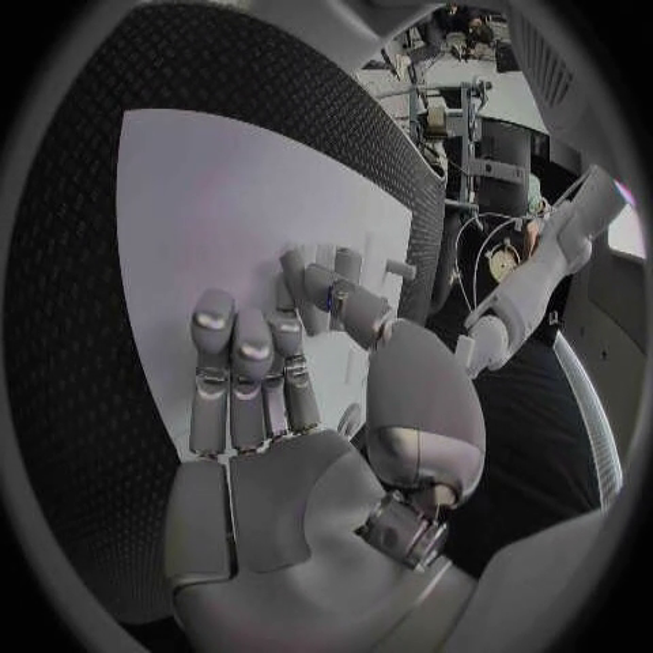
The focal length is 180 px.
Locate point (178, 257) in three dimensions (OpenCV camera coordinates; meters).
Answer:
(-0.084, -0.032, 0.085)

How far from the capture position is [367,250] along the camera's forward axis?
216 mm

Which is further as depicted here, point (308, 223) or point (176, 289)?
point (308, 223)

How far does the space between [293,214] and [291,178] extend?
2.3 cm

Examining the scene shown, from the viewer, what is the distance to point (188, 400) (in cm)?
10.8

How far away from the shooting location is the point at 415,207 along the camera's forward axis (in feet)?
1.015

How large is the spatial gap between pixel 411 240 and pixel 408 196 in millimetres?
73

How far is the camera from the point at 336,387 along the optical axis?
254mm

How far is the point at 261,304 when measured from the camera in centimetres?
13.5

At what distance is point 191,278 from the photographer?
0.306ft

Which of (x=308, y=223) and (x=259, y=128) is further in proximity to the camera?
(x=308, y=223)

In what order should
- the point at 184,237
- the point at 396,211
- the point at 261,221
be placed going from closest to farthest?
the point at 184,237
the point at 261,221
the point at 396,211

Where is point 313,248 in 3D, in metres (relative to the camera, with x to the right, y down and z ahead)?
(-0.007, -0.052, 0.149)

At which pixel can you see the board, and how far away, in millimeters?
(218, 191), 90 millimeters

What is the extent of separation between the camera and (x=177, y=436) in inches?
4.10

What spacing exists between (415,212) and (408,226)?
1.74 inches

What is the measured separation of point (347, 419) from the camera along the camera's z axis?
0.301m

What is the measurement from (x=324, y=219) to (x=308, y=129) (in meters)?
0.067
